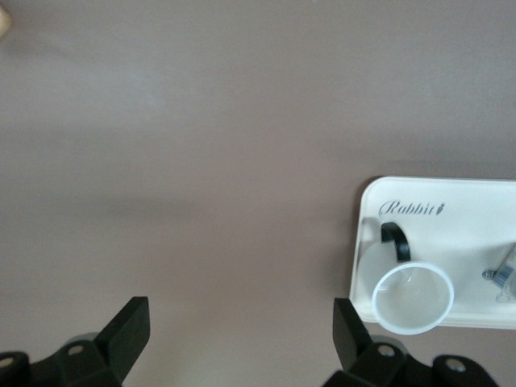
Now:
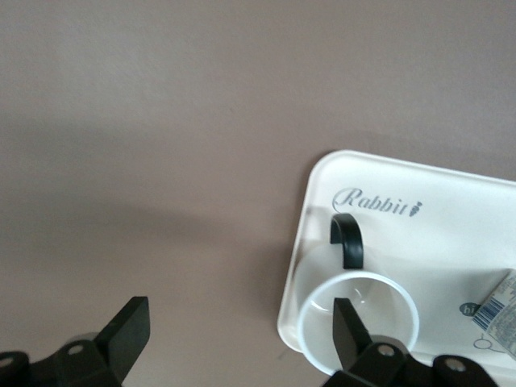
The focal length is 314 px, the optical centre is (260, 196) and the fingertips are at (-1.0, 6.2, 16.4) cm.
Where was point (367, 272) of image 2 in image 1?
[413, 263]
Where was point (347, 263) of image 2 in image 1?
[400, 258]
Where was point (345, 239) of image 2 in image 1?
[395, 242]
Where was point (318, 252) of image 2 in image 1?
[374, 250]
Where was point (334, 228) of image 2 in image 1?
[384, 233]
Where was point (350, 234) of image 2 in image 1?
[398, 238]
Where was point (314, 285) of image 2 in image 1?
[377, 275]
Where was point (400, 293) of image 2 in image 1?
[437, 273]
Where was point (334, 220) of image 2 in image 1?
[384, 228]
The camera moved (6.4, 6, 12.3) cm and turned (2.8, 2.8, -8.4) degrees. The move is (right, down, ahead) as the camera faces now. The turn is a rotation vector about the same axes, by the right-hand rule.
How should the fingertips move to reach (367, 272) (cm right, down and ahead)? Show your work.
Same point in image 1: (413, 263)
Lens distortion: small
Without the rotation = (413, 263) rotated by (-2.8, -2.8, 8.4) degrees = (384, 298)
Disparity in y = 298 - 272 = 26 px
Pixels from centre = 298 - 196 = 102 px
Depth = (focal length * move down - pixels from centre * move ahead) / disparity = (314 * 6 - 102 * 12.3) / 26 = (1884 - 1254.6) / 26 = 629.4 / 26 = 24.2 cm
Right of the camera = (x - centre x) * depth / focal length = (367 - 260) * 24.2 / 314 = 8.2 cm
Down from the camera = (y - centre y) * depth / focal length = (272 - 196) * 24.2 / 314 = 5.9 cm
Offset = (right, down, depth) - fingertips = (8.2, 5.9, 24.2) - (-1.0, 6.2, 16.4) = (9.2, -0.3, 7.8) cm
Between the fingers? no
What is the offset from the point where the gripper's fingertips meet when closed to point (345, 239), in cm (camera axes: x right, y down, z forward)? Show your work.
Same point in image 1: (395, 242)
Lens distortion: small
Without the rotation = (395, 242) rotated by (-2.8, -2.8, 8.4) degrees = (369, 275)
Disparity in y = 275 - 239 = 36 px
Pixels from centre = 275 - 196 = 79 px
Depth = (focal length * move down - pixels from centre * move ahead) / disparity = (314 * 6 - 79 * 12.3) / 36 = (1884 - 971.7) / 36 = 912.3 / 36 = 25.3 cm
Right of the camera = (x - centre x) * depth / focal length = (345 - 260) * 25.3 / 314 = 6.8 cm
Down from the camera = (y - centre y) * depth / focal length = (239 - 196) * 25.3 / 314 = 3.5 cm
Offset = (right, down, depth) - fingertips = (6.8, 3.5, 25.3) - (-1.0, 6.2, 16.4) = (7.8, -2.7, 8.9) cm
Between the fingers? no
